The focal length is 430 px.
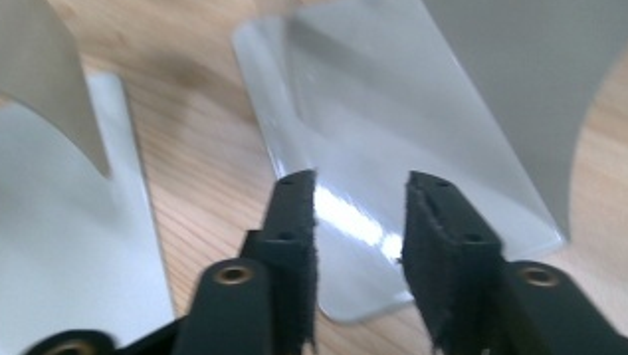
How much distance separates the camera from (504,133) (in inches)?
6.40

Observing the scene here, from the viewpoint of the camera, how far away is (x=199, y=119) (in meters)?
0.177

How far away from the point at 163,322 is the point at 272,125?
0.268 feet

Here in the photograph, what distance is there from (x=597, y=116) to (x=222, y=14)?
165mm

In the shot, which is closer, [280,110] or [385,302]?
[385,302]

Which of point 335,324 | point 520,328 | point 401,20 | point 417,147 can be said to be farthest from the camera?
point 401,20

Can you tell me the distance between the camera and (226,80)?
0.606 ft

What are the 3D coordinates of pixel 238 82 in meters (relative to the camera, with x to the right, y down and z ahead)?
(-0.031, -0.040, 0.184)

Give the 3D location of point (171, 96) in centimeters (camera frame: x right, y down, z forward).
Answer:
(-6.0, -3.4, 18.3)

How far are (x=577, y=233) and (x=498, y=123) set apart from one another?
49mm

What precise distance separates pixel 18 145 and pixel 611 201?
0.227 metres

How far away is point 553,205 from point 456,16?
85 mm

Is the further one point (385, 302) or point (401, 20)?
point (401, 20)

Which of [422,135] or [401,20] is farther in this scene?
[401,20]

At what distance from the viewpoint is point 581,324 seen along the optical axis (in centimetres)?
5.7

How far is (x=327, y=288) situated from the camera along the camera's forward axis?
0.141m

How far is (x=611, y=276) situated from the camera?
13.5cm

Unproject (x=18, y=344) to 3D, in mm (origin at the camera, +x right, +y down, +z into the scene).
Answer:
(-97, 55, 141)

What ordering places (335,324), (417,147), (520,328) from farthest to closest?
(417,147), (335,324), (520,328)

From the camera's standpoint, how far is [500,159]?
0.517 feet

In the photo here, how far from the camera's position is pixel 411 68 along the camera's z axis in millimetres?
180

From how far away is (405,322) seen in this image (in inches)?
5.28

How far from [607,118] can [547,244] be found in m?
0.060
